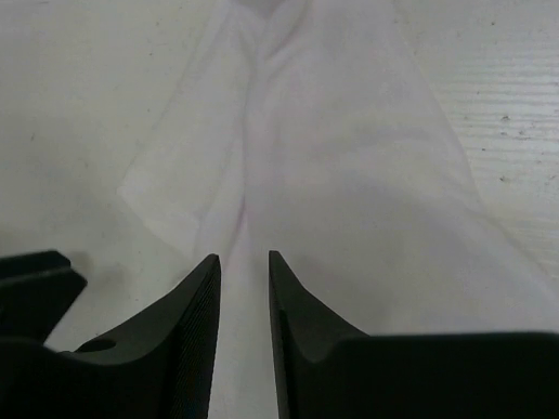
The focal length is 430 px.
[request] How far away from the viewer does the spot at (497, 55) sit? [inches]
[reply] I'd say 6.5 in.
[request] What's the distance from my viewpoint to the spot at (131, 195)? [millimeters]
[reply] 242 mm, roughly.
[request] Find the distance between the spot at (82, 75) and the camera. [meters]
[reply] Roughly 0.255 m from the viewpoint.
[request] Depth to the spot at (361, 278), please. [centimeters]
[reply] Roughly 19.1 cm from the viewpoint.
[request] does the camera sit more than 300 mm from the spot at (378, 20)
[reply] no
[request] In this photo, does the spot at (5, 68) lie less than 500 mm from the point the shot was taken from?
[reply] yes
